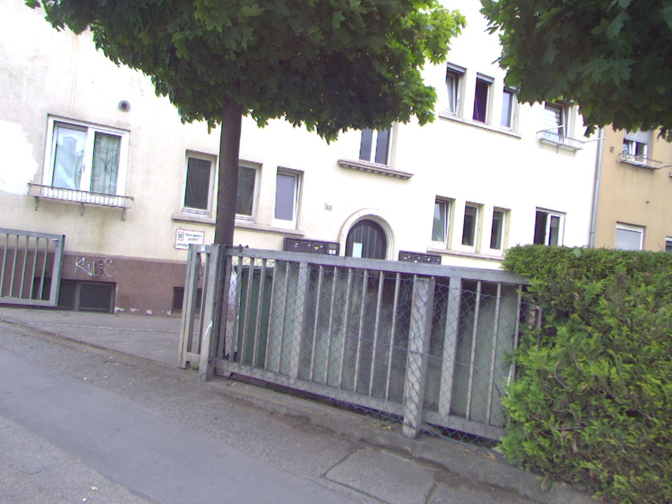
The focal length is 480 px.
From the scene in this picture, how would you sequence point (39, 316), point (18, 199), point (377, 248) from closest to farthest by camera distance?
point (39, 316)
point (18, 199)
point (377, 248)

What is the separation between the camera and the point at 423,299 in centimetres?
335

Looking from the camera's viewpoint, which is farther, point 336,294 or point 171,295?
point 171,295

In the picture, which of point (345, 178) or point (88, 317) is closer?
point (88, 317)

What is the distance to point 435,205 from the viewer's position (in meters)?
10.8

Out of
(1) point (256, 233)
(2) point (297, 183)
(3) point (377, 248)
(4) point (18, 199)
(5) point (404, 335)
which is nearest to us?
(5) point (404, 335)

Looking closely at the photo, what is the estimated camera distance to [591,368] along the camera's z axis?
8.89 feet

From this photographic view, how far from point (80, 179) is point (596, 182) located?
12425mm

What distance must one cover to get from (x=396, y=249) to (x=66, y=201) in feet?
20.6

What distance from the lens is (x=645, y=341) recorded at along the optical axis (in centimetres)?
256

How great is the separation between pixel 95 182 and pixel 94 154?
45cm

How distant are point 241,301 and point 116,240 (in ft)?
14.9

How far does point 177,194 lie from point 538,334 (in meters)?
6.99

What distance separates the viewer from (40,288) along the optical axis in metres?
7.80

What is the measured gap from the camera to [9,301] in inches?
287

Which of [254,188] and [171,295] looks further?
[254,188]

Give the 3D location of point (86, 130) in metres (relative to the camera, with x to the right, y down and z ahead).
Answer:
(-4.17, -1.95, 8.07)

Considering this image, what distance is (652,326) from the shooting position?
2.57 m

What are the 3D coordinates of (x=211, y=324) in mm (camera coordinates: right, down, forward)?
(-2177, 1225, 8286)

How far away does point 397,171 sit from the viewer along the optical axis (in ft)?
33.4

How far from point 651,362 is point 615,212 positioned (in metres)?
12.4

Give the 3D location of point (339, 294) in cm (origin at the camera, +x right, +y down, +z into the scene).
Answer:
(3, 34, 391)

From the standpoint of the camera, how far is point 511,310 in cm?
327
